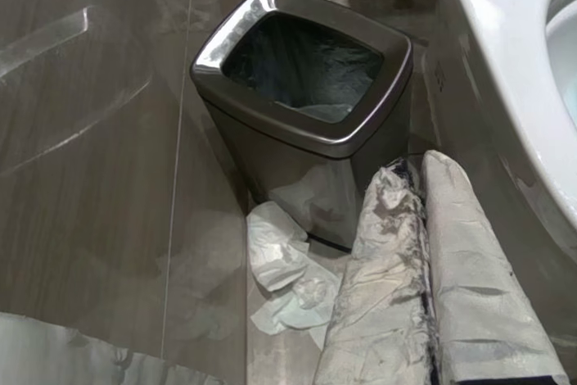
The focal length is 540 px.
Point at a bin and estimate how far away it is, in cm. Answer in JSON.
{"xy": [300, 71], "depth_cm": 72.6}
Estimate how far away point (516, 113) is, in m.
0.412
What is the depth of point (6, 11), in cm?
30.5
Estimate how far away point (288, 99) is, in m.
0.757
